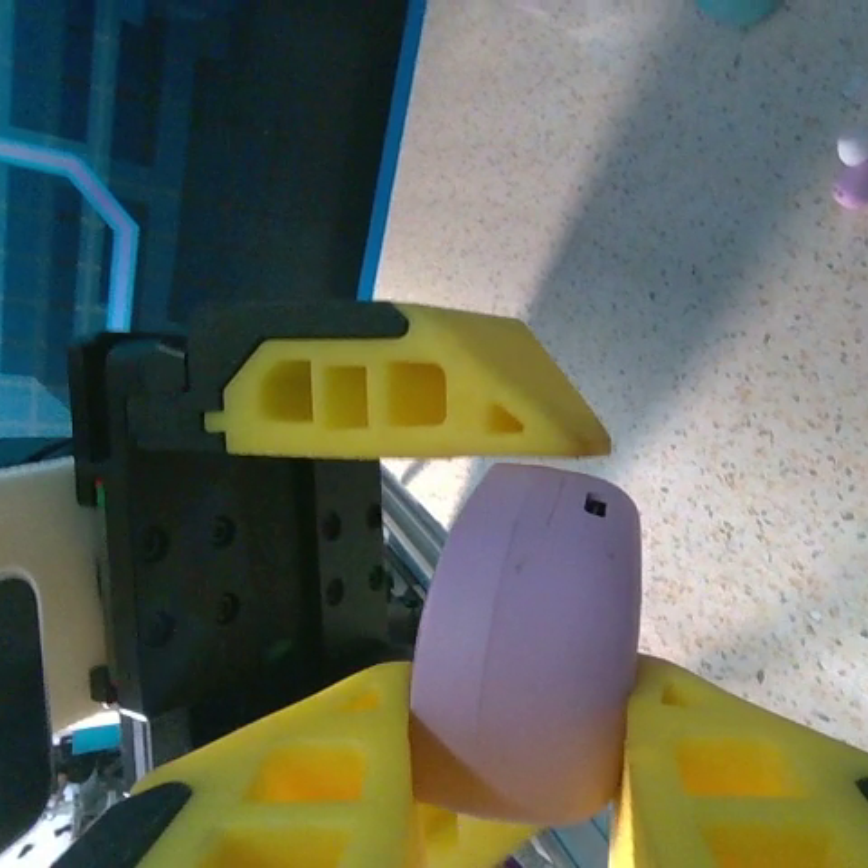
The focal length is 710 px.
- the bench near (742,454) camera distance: 28.7 centimetres
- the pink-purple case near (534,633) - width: 2.5 centimetres
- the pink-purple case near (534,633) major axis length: 4.3 centimetres
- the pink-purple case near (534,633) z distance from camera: 7.7 centimetres
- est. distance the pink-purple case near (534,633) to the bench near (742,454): 22.9 centimetres
